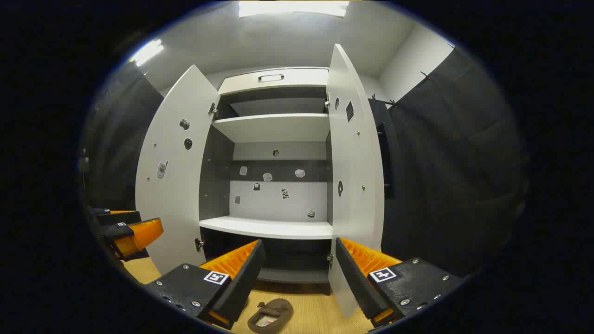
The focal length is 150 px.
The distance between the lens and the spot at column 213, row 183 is 55.2 cm.
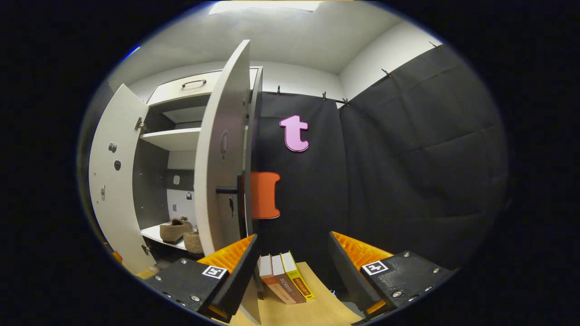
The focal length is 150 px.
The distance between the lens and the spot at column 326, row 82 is 150.6 cm.
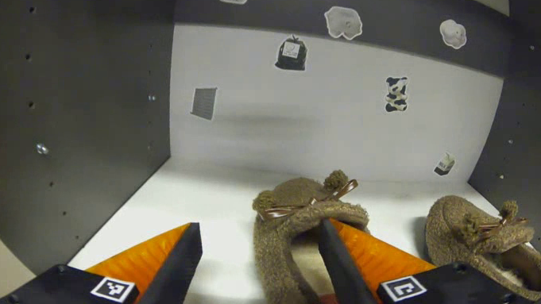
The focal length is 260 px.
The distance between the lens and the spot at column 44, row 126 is 11.3 cm.
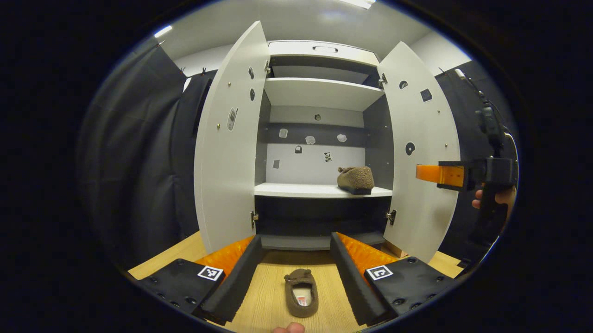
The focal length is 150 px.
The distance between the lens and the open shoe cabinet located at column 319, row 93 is 56.8 cm.
